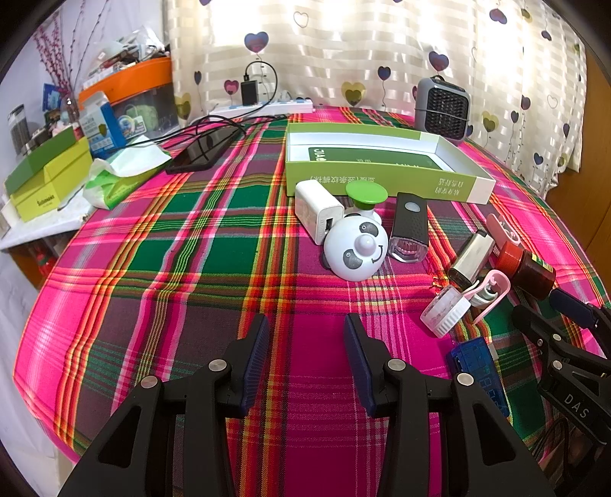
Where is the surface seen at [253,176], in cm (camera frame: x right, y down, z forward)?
(-5.7, -9.2, 24.6)

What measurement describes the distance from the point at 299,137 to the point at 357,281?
24.3cm

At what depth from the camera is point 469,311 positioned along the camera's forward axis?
0.128m

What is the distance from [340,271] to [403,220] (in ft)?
0.201

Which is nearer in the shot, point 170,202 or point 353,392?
point 353,392

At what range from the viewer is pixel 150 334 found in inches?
4.68

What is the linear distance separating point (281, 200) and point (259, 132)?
0.227 m

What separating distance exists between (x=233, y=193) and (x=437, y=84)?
1.357 feet

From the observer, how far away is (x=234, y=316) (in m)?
0.130

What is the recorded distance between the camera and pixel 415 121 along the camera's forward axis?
0.365 m

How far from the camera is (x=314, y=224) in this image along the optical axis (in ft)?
0.519

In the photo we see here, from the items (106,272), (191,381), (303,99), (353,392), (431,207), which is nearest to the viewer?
(191,381)

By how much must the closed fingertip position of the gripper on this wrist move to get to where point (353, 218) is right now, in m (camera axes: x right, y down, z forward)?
(0.032, -0.062, 0.021)

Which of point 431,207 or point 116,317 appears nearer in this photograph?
point 116,317

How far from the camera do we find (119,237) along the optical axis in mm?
183

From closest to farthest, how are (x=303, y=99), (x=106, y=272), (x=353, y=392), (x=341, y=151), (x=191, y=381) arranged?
(x=191, y=381) → (x=353, y=392) → (x=106, y=272) → (x=341, y=151) → (x=303, y=99)

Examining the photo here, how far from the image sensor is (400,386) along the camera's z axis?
2.54 inches

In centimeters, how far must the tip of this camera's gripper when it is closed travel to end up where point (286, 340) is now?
1.6

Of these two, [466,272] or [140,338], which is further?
[466,272]

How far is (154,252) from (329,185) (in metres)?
0.164

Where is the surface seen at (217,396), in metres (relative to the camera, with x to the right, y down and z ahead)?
(-0.029, 0.045, 0.065)

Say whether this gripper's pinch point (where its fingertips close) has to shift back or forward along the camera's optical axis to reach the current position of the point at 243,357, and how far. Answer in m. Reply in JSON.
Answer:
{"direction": "back", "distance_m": 0.048}

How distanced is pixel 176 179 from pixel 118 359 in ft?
0.750

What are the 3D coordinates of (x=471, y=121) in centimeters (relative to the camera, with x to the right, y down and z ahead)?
(51.0, -42.3, 49.4)

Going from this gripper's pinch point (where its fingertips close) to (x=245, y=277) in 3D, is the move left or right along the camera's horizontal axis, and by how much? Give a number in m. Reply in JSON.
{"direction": "left", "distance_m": 0.039}

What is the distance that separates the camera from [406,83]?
48.2 cm

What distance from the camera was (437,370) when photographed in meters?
0.103
